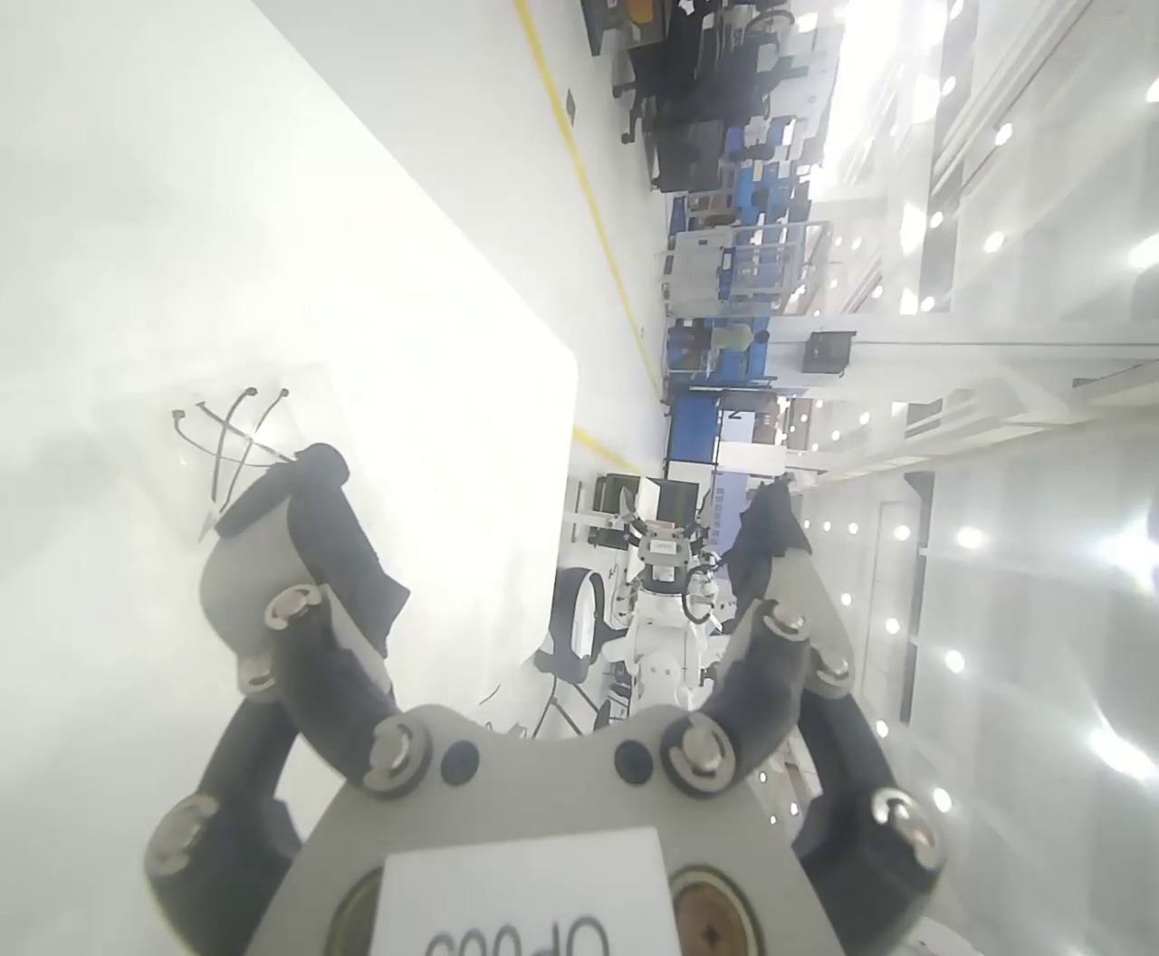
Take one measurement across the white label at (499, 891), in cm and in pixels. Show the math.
Physical size: about 3.4 cm
Edge pixels: (378, 891), (669, 891)
Size in pixels = 669 - 378 = 291 px
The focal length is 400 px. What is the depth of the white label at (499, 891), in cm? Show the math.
Distance = focal length * physical size / size in pixels = 400 * 3.4 / 291 = 4.7 cm
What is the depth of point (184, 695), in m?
0.239
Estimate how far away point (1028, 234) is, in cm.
404.4
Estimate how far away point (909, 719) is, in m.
4.821
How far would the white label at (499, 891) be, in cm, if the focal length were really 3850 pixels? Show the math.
Distance = focal length * physical size / size in pixels = 3850 * 3.4 / 291 = 45.0 cm
